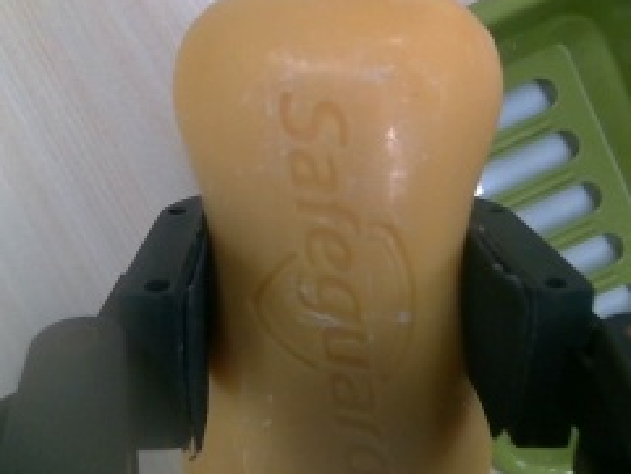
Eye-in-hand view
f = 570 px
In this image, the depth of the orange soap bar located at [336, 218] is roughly 0.066 m.
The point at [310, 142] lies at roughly 0.064 m from the camera.
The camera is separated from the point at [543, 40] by 0.167 m.
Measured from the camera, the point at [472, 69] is 0.067 m away.
